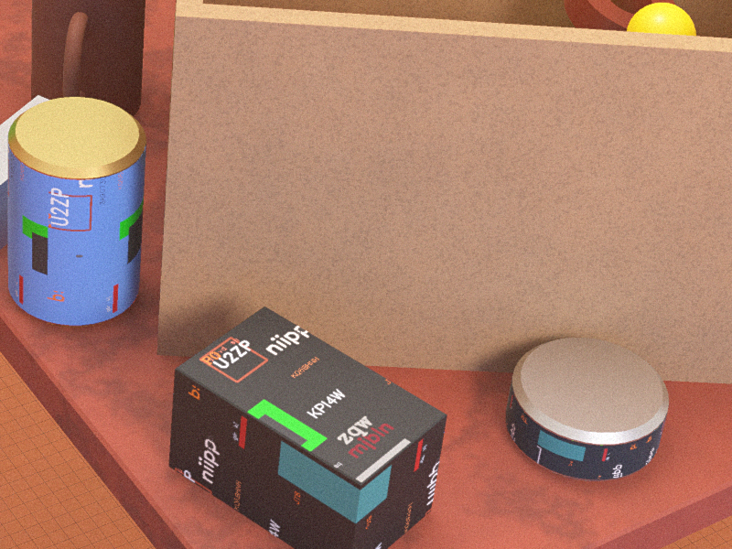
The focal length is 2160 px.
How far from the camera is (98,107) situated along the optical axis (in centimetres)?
118.3

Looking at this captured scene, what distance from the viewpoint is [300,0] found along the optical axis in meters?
1.343

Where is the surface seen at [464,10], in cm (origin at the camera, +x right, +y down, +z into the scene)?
(6.2, -16.5, 135.3)

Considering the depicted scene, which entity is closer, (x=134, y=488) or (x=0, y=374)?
(x=134, y=488)

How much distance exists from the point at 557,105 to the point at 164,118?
0.353 meters

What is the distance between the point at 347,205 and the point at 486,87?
0.332ft

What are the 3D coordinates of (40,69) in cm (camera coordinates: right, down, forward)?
(-20.2, -12.7, 134.0)

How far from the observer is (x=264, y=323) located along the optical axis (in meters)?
1.118

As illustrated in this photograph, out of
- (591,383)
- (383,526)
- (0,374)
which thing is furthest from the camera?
(0,374)

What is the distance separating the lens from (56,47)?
132.0 centimetres

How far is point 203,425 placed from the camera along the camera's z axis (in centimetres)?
109.1

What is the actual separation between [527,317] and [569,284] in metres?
0.031

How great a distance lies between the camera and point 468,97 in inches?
43.14

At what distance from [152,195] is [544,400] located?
0.300 meters

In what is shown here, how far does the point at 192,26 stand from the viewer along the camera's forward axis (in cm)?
106.3

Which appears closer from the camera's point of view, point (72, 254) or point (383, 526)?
point (383, 526)

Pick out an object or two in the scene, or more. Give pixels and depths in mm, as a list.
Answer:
- mug (89, 50): 1317 mm

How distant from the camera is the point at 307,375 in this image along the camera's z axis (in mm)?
1089
